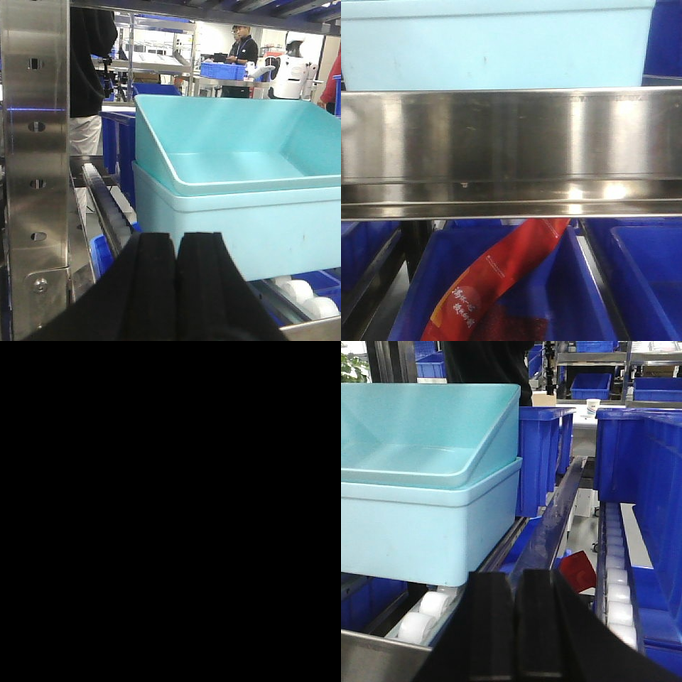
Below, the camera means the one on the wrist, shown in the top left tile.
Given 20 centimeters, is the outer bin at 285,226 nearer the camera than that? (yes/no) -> No
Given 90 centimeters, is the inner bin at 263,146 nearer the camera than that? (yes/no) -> Yes
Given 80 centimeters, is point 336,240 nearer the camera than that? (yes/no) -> Yes
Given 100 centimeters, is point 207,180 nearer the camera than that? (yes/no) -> Yes
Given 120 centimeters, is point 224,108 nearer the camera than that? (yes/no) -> Yes
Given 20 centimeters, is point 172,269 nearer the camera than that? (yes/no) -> Yes
